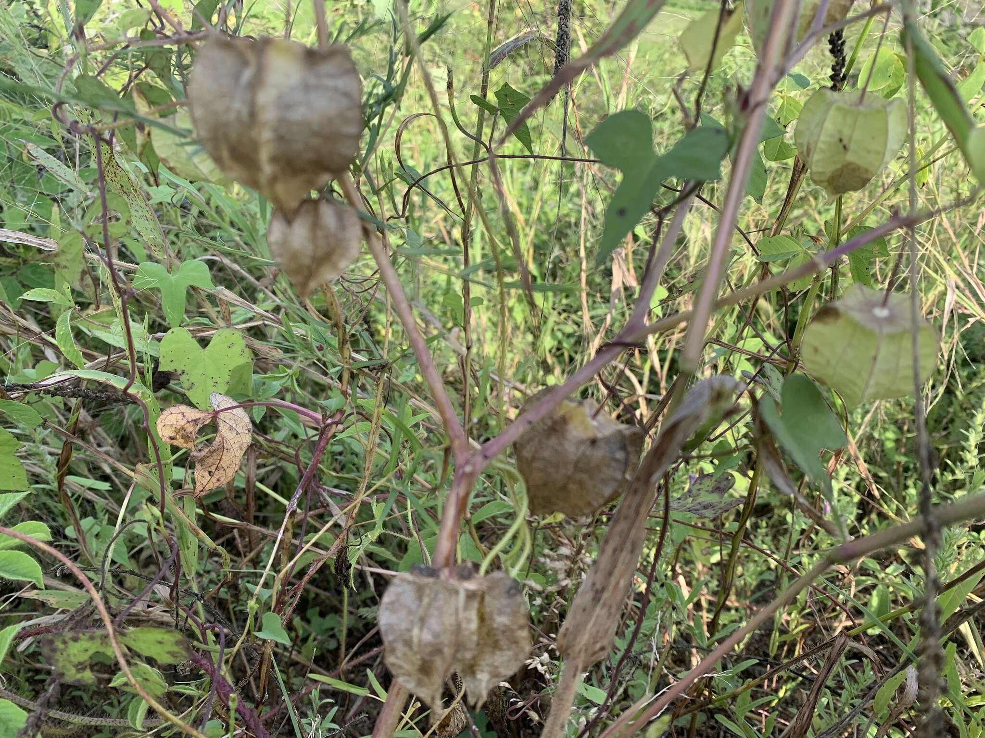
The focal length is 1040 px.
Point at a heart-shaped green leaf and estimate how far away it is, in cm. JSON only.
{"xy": [207, 363], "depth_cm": 35.5}
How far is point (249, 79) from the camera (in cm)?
20.5
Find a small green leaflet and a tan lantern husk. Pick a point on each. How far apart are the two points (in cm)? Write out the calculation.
Small green leaflet: pixel (648, 167), depth ≈ 21.3 cm
Tan lantern husk: pixel (277, 112), depth ≈ 20.1 cm
Difference in the image plane ≈ 7.4 cm
Depth difference = 21.3 − 20.1 = 1.2 cm
Distance = √(difference in the image plane² + depth difference²) = √(7.4² + 1.2²) = 7.5 cm
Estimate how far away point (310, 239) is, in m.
0.220
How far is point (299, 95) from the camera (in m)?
0.202
